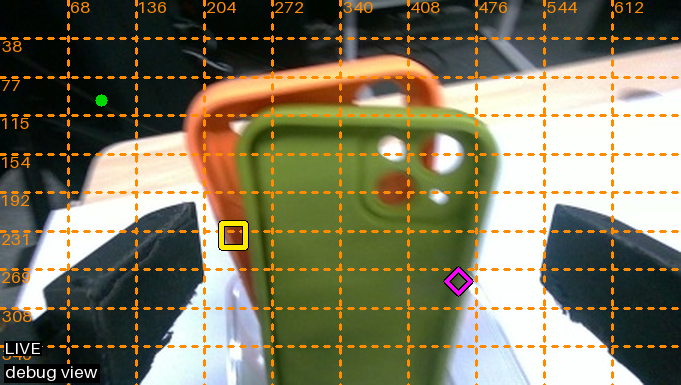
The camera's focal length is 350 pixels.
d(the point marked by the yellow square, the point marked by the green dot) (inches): 49
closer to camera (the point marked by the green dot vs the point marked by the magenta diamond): point marked by the magenta diamond
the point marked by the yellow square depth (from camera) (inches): 5
